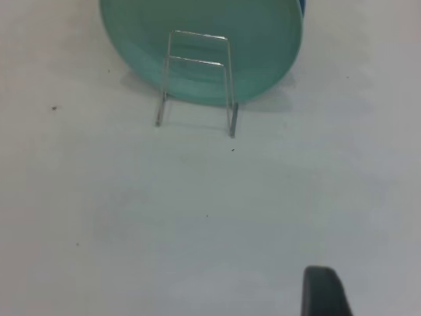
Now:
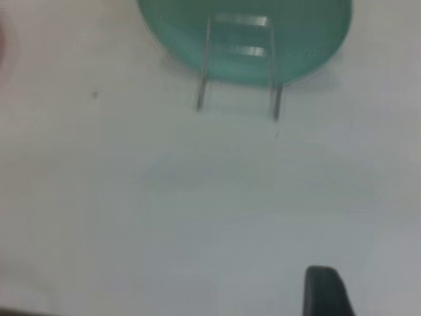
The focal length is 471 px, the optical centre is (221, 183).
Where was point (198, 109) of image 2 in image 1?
[157, 126]
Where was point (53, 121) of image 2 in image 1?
[9, 134]
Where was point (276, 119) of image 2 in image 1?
[232, 136]
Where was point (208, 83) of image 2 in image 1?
[168, 102]
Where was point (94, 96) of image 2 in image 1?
[52, 111]
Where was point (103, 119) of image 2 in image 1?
[61, 133]
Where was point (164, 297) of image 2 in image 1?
[117, 306]
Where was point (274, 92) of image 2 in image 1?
[231, 111]
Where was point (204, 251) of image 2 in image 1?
[160, 260]
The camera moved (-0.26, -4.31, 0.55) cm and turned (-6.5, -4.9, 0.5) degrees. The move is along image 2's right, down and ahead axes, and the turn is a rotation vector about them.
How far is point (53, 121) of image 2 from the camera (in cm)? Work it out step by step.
Match in image 1: (9, 134)
Lens distortion: small
Corrected for the turn = (9, 134) rotated by (6.5, 4.9, -0.5) degrees = (52, 83)
Disparity in y = 83 − 121 = -38 px
Pixels from centre = 83 − 183 = -100 px
Depth = (focal length × move down − pixels from centre × move ahead) ÷ disparity = (471 × (-4.31) − (-100) × 0.55) ÷ (-38) = (-2030.01 − (-55)) ÷ (-38) = -1975.01 ÷ (-38) = 52.0 cm
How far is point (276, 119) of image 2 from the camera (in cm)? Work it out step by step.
Match in image 1: (232, 136)
Lens distortion: small
Corrected for the turn = (232, 136) rotated by (6.5, 4.9, -0.5) degrees = (272, 80)
Disparity in y = 80 − 119 = -39 px
Pixels from centre = 80 − 183 = -103 px
Depth = (focal length × move down − pixels from centre × move ahead) ÷ disparity = (471 × (-4.31) − (-103) × 0.55) ÷ (-39) = (-2030.01 − (-56.65)) ÷ (-39) = -1973.36 ÷ (-39) = 50.6 cm
